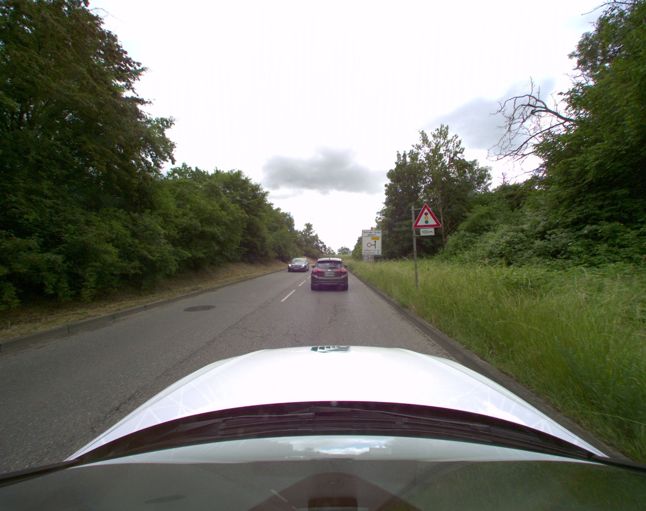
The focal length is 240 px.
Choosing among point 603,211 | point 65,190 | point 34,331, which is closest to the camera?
point 34,331

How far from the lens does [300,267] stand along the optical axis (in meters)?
24.8

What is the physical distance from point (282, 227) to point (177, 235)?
23.9 meters

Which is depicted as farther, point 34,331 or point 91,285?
point 91,285

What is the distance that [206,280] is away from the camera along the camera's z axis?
1362cm

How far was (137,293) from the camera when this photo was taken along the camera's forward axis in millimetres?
8822

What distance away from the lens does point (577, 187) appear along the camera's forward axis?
993 centimetres

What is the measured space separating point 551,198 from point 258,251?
22211 mm

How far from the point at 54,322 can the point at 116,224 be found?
3719 mm

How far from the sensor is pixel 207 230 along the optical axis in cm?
1187

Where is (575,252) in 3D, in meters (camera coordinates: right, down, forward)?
(9.43, -0.05, 9.20)

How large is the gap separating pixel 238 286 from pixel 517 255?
13.5 meters

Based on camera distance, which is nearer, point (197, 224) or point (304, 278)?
point (197, 224)

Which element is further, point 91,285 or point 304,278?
point 304,278

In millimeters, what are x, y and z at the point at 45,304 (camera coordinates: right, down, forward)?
(-7303, 1279, 6259)

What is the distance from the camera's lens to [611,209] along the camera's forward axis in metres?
9.21

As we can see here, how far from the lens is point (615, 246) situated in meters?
8.64

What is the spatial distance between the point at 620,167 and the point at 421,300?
9508mm

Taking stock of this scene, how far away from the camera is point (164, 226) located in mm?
10228

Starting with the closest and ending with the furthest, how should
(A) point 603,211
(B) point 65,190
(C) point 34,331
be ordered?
(C) point 34,331
(B) point 65,190
(A) point 603,211

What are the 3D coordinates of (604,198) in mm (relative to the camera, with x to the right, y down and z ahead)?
(10674, -2102, 9322)

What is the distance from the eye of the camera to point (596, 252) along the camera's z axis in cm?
851

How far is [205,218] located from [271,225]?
1990 cm
